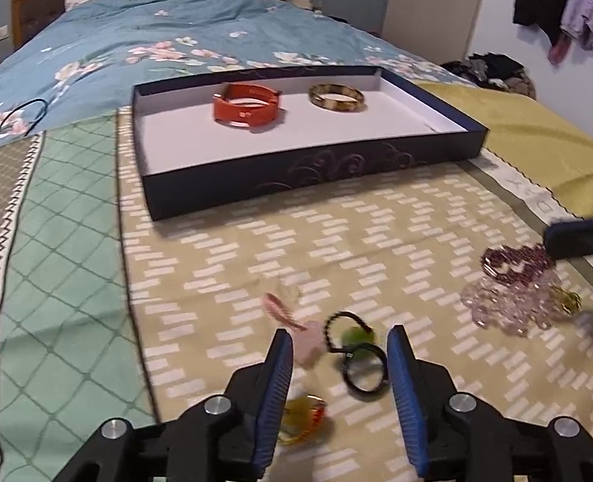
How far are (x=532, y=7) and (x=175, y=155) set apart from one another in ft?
6.031

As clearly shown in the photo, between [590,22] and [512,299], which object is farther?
[590,22]

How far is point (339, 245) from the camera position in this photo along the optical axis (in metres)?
0.204

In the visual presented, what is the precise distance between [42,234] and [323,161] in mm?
199

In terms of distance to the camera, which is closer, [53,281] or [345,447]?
[345,447]

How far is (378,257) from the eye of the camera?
19.9 cm

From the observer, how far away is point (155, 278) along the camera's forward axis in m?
0.175

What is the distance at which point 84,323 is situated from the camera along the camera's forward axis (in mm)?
148

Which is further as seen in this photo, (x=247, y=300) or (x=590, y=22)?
(x=590, y=22)

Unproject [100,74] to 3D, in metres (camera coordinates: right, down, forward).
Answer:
(-0.387, -0.318, 0.554)

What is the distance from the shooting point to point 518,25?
1384mm

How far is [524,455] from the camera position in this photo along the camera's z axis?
5.4 centimetres

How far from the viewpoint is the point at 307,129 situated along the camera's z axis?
31.1cm

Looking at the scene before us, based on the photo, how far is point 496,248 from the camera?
0.212 metres

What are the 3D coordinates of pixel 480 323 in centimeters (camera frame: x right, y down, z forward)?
(9.6, 4.4, 16.6)

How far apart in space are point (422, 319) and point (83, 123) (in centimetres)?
35.7

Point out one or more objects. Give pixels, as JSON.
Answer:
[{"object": "tortoiseshell bangle", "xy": [338, 99]}, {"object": "orange watch", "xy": [249, 105]}]

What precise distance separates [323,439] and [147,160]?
232mm
